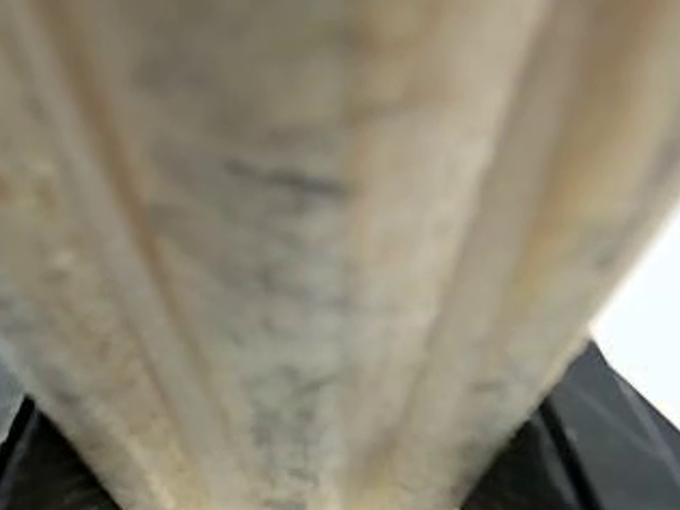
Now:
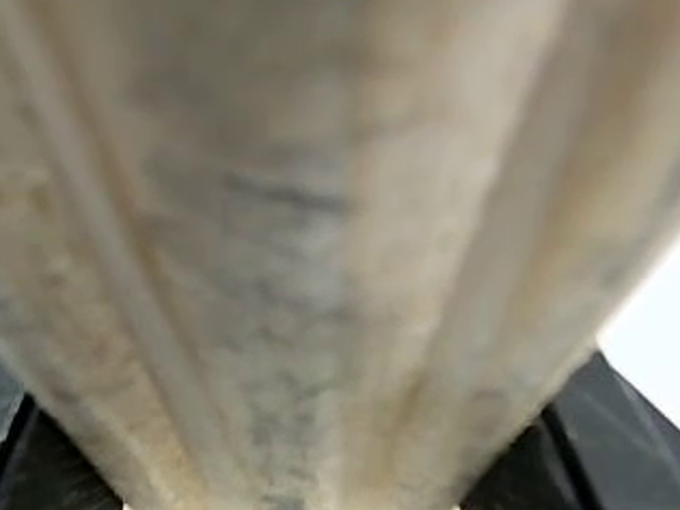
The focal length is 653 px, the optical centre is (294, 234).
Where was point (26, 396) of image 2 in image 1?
on the gripper
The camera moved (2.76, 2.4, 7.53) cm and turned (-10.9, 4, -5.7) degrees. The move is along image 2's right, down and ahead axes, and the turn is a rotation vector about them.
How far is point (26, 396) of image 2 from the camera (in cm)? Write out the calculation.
Same point in image 1: it moves with the camera, so can't triangulate
Depth by eye ~ 6.4 cm
